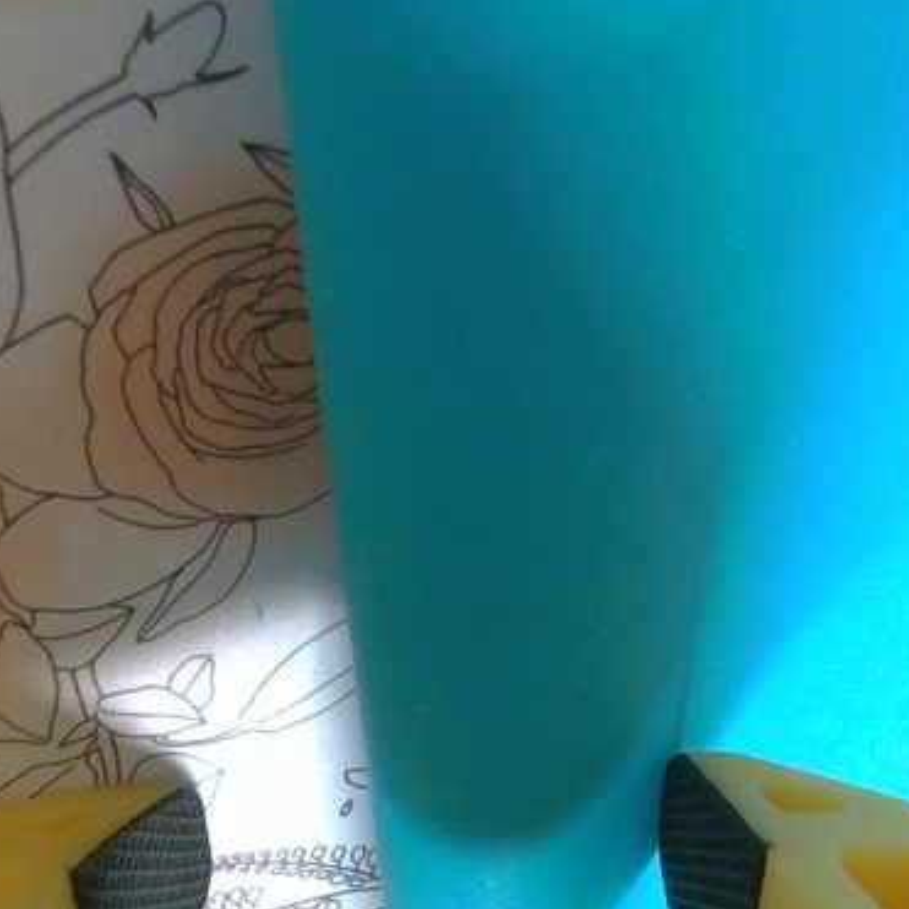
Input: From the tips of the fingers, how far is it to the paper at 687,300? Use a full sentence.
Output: From the fingertips, the distance to the paper at 687,300 comes to 54 mm.
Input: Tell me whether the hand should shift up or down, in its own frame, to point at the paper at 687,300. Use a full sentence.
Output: In gripper coordinates, pointing straight at the paper at 687,300 requires the gripper to move up.
